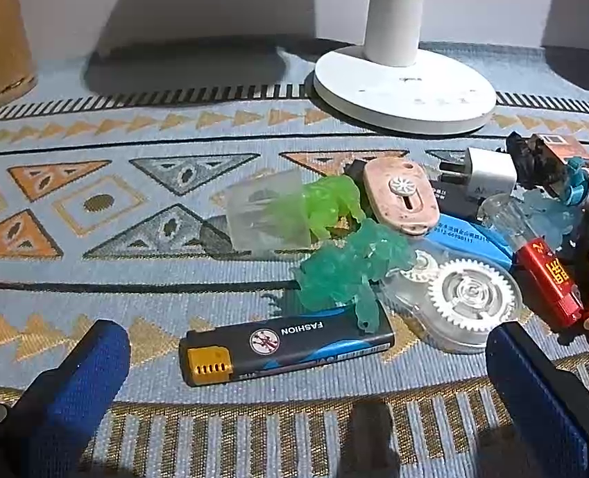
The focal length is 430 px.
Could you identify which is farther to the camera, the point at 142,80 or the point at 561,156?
the point at 142,80

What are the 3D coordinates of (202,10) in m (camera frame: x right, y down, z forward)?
(-0.094, -0.225, 0.374)

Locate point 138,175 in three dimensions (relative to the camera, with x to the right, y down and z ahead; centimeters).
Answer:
(-9.8, -3.8, 25.2)

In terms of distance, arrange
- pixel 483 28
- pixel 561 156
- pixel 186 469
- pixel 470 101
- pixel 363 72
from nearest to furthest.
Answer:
pixel 186 469
pixel 561 156
pixel 470 101
pixel 363 72
pixel 483 28

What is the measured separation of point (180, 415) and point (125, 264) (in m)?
0.09

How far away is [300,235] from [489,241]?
95 millimetres

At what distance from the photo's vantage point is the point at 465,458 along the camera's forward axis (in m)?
0.13

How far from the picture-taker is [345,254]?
0.17 m

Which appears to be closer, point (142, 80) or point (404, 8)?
point (404, 8)

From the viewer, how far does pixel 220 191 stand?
0.792 feet

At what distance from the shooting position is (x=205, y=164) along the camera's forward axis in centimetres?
26.1

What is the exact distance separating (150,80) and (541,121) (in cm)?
35.7

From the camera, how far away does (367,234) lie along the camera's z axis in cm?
18.1

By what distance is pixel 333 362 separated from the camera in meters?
0.16

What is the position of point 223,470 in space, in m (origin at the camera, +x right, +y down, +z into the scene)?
(-0.025, 0.081, 0.131)

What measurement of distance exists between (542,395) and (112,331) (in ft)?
0.35

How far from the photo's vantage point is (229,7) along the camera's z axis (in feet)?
1.23

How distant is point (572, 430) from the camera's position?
2.51 inches

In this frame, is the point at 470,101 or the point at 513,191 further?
the point at 470,101

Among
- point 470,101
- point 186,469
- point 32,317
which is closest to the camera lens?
point 186,469

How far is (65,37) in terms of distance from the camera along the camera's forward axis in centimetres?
37.4

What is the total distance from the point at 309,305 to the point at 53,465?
119 mm

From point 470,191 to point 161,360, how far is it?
0.18 metres
